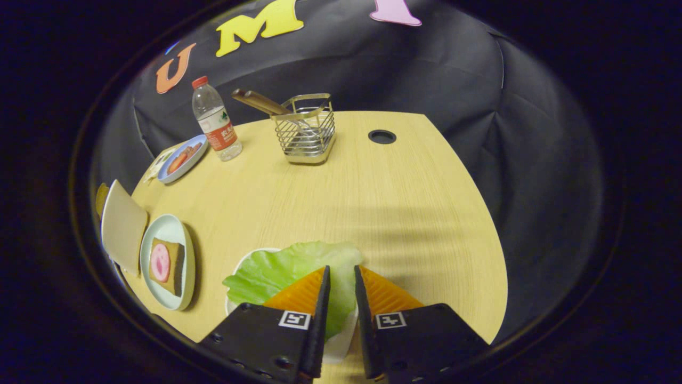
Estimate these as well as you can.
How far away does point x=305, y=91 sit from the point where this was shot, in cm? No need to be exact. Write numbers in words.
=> forty-seven centimetres
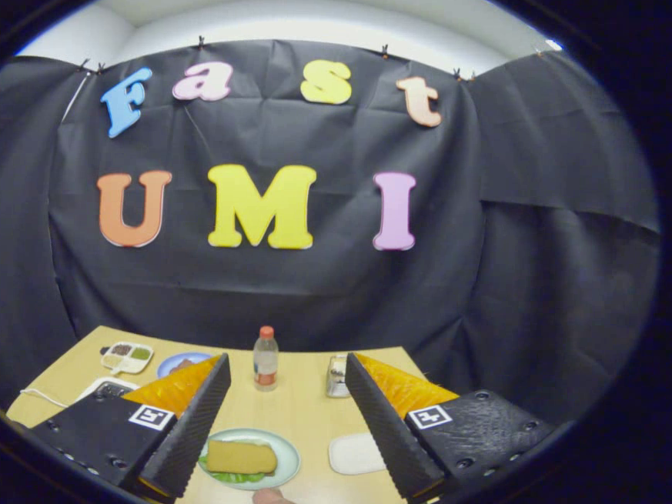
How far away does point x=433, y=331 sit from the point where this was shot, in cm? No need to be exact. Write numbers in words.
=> ninety-nine centimetres
